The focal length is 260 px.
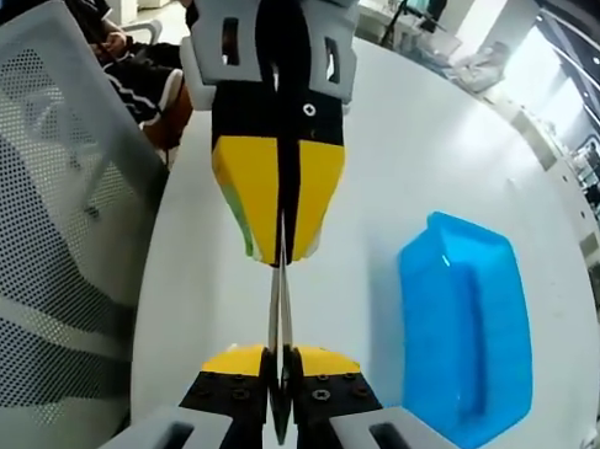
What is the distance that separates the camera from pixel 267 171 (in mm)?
85

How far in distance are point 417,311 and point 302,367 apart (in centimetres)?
11.5

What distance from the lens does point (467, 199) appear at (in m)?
0.29

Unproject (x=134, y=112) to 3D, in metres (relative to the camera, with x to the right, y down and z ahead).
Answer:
(-0.422, -0.296, 0.532)

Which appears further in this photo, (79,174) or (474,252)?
(474,252)

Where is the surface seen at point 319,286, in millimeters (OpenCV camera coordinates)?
(13, 41, 170)

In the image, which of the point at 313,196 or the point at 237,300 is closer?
the point at 313,196

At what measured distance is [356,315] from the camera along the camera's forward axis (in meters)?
0.17

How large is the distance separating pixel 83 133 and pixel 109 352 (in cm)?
19.2

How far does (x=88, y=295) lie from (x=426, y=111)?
548mm

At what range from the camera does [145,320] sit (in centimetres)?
12.5

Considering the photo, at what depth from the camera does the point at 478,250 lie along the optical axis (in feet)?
0.68

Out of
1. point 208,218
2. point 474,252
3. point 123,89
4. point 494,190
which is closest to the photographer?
point 208,218

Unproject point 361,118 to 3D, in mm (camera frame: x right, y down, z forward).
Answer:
(79, -134, 305)

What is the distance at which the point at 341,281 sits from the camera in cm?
17.7

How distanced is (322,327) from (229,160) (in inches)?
4.72

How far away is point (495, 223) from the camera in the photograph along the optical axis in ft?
0.97

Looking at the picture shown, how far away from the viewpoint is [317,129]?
0.302 feet

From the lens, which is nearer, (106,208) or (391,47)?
(106,208)

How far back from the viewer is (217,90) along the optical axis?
7.7cm

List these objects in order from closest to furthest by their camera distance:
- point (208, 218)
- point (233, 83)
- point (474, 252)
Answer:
point (233, 83)
point (208, 218)
point (474, 252)

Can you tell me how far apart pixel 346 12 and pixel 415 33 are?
7.518ft

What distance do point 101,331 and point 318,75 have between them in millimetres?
234
